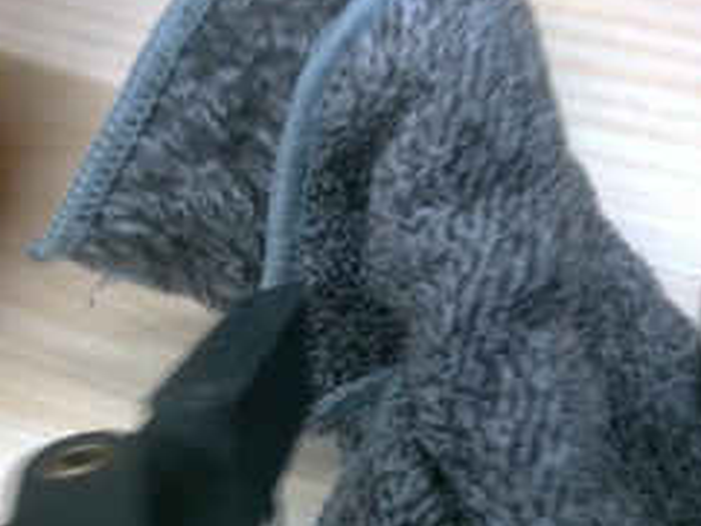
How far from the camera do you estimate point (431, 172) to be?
9.2 centimetres

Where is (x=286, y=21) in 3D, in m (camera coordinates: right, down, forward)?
(-0.011, -0.042, 0.115)

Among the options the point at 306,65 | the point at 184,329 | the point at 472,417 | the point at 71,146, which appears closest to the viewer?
the point at 472,417

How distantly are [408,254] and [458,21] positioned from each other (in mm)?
37

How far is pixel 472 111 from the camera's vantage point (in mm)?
92

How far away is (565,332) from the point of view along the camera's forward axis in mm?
86

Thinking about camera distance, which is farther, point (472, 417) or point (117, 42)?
point (117, 42)

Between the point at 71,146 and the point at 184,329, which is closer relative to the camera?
the point at 184,329

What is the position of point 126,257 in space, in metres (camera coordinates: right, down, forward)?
(-0.042, -0.001, 0.130)

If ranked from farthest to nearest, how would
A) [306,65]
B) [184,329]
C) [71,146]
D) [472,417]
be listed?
[71,146], [184,329], [306,65], [472,417]

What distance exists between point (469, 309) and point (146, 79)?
6.8 centimetres

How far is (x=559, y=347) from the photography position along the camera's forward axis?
0.275ft

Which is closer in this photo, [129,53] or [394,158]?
[394,158]

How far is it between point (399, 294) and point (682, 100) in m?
0.11

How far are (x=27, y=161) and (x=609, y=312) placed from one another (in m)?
0.14

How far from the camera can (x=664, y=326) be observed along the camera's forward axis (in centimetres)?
10.9

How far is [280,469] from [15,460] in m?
0.08

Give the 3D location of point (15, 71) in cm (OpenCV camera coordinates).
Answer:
(-8.4, -4.9, 17.9)

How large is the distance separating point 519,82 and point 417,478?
59 millimetres

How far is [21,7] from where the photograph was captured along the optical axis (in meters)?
0.19

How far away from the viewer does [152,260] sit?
117 millimetres

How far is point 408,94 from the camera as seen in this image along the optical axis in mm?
95

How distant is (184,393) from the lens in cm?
6.9
